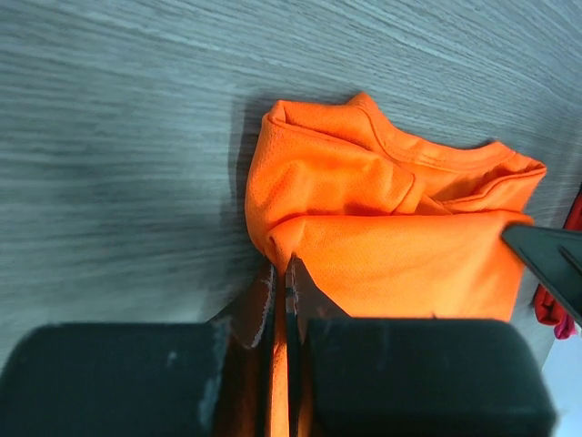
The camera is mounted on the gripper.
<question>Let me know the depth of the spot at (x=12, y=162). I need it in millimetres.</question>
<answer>92</answer>
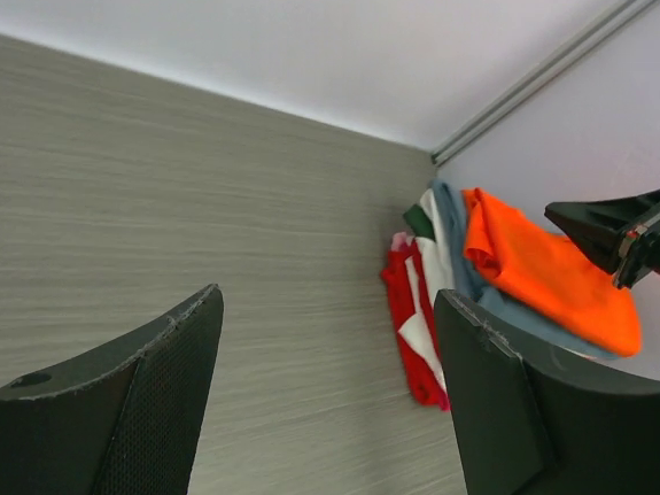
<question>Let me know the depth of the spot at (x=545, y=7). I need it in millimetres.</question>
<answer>614</answer>
